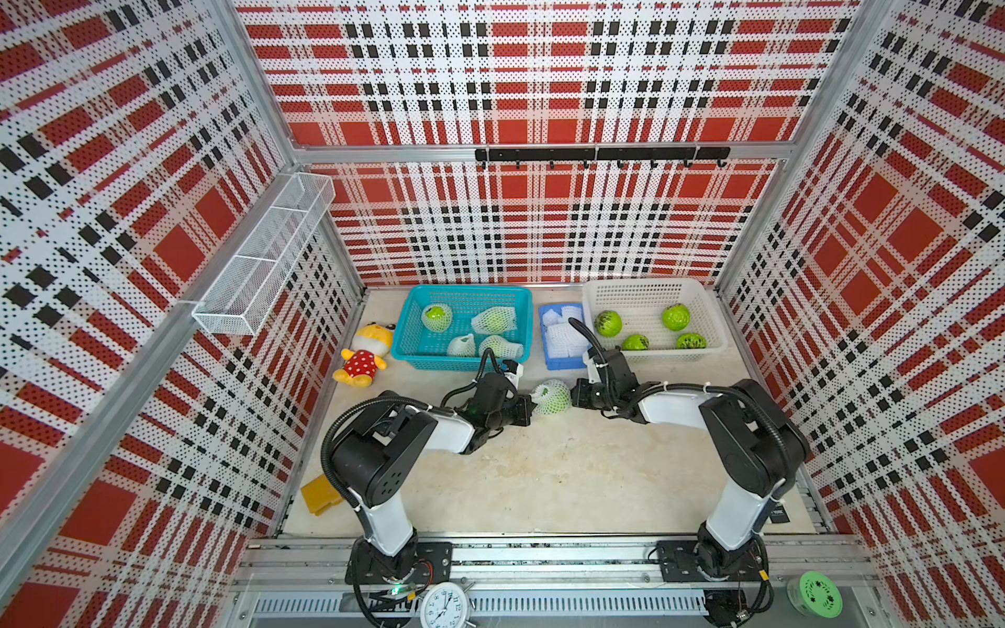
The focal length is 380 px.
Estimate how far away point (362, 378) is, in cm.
95.8
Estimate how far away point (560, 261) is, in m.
1.235
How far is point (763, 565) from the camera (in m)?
0.683
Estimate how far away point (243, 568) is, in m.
0.758
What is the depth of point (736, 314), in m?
1.207
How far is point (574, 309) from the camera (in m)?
1.109
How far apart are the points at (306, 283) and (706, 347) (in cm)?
106.0
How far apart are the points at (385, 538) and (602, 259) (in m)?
0.951
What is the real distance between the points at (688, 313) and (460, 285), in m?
0.711
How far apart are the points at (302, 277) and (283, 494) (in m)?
0.524
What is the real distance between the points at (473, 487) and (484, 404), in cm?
22.9
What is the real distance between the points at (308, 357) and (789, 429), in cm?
104.2
